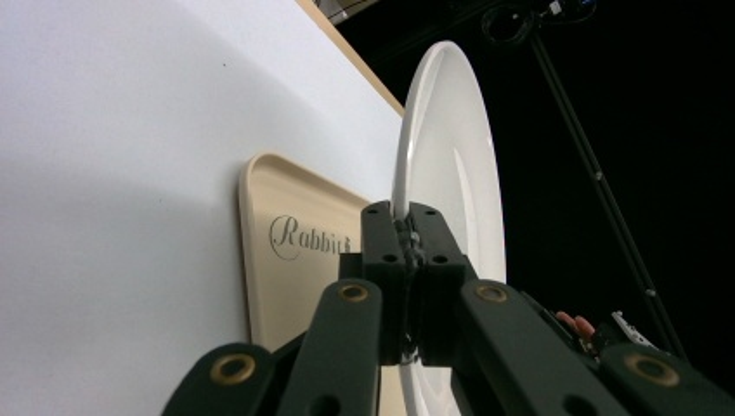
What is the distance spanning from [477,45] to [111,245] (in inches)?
47.79

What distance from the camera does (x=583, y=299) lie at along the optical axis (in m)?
1.019

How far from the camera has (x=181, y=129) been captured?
195 millimetres

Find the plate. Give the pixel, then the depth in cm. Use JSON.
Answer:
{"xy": [449, 174], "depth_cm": 22.9}

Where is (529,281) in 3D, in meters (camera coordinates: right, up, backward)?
(0.478, -0.218, -1.092)

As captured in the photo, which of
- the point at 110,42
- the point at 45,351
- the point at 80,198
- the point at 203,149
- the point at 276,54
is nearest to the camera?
the point at 45,351

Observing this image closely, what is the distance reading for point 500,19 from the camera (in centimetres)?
111.7

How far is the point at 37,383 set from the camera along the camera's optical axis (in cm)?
11.1

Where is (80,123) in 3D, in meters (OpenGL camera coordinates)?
(-0.113, 0.033, -0.148)

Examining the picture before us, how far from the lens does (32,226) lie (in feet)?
0.402

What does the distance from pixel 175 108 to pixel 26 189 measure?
8.6 centimetres

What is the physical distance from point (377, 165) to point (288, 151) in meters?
0.198

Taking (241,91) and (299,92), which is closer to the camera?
(241,91)

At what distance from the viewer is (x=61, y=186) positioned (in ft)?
0.441

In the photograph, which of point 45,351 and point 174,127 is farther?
point 174,127

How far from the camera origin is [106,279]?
137 mm

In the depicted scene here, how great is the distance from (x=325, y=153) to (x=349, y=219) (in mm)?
65

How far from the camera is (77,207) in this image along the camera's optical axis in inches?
5.39
